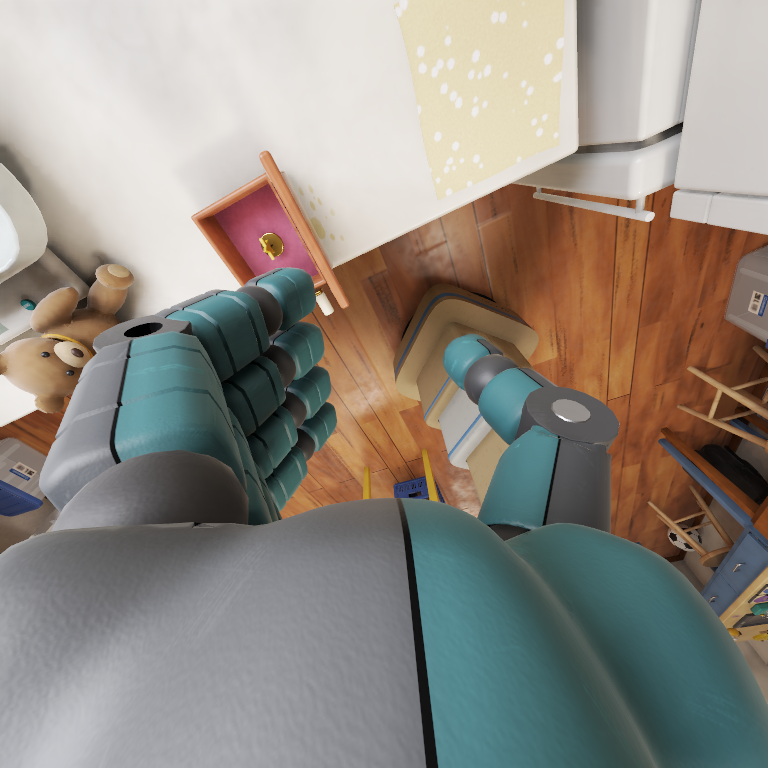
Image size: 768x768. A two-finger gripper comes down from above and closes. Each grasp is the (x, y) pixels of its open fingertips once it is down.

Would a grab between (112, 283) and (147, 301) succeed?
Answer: No

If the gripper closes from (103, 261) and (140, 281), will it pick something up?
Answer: Yes

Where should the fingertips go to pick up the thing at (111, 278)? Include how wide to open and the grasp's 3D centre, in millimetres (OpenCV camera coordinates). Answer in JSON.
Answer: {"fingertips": [[97, 243], [142, 299]], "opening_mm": 76, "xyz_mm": [-352, -148, 392]}

